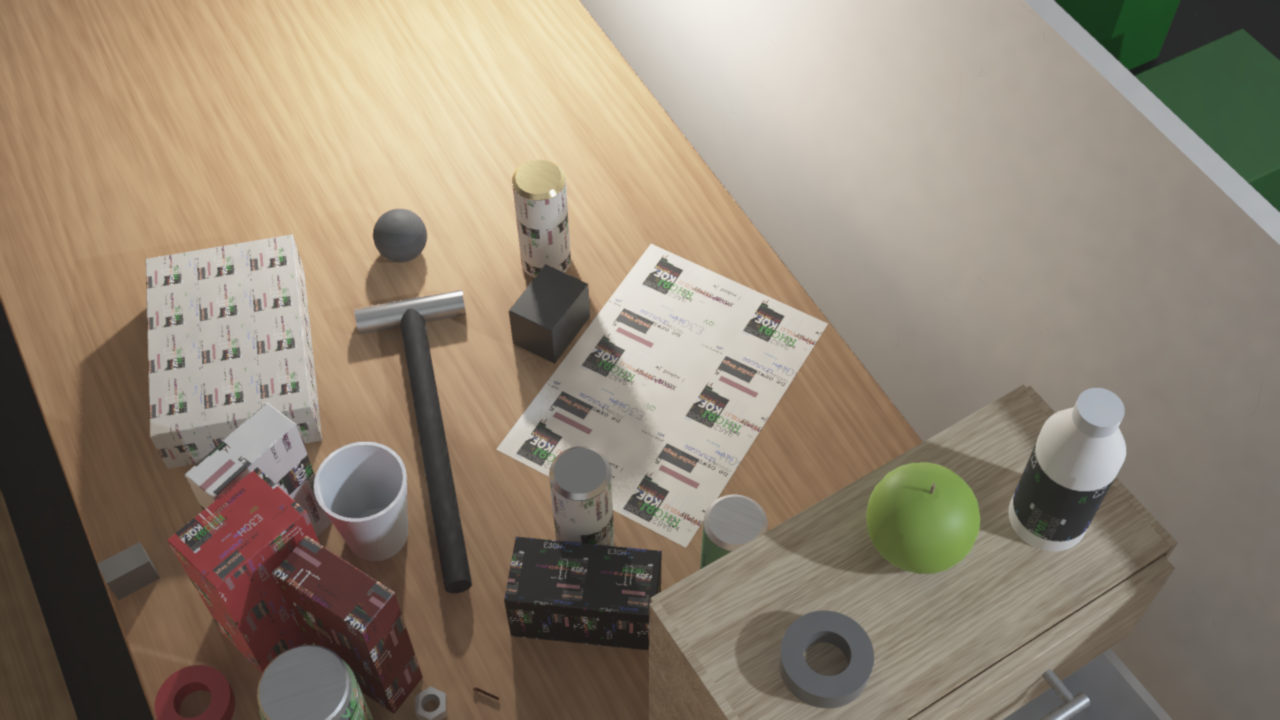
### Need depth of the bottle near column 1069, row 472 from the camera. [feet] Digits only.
3.0

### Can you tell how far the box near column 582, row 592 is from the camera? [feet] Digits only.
3.9

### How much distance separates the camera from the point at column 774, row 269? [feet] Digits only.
4.9

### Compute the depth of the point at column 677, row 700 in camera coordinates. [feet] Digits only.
3.4

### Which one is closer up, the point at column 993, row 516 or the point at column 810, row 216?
point at column 993, row 516

